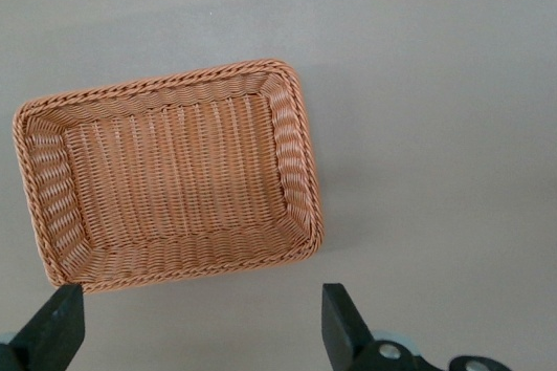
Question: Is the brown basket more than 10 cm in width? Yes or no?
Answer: yes

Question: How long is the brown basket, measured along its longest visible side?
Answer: 34 cm or so.

